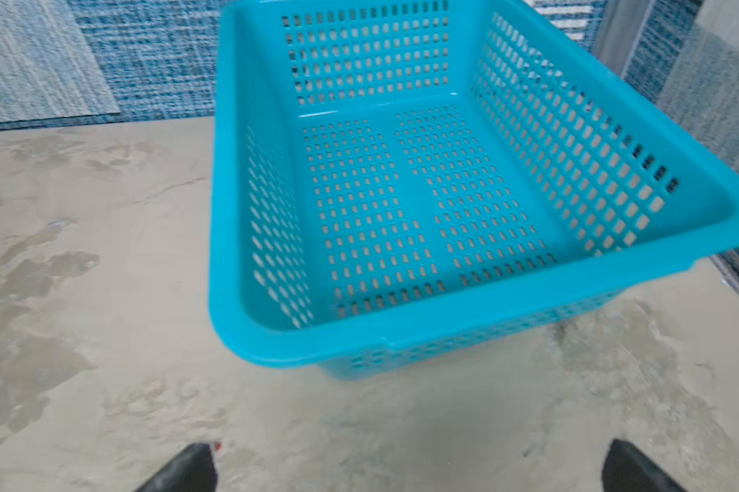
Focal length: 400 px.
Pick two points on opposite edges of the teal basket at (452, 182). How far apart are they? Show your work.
Real span: about 26.3 cm
Edges: (212, 191), (715, 157)
Span in pixels = sqrt((715 - 212)^2 + (191 - 157)^2) = 504 px
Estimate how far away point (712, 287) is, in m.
0.295
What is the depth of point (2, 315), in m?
0.272
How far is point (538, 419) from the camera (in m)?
0.234
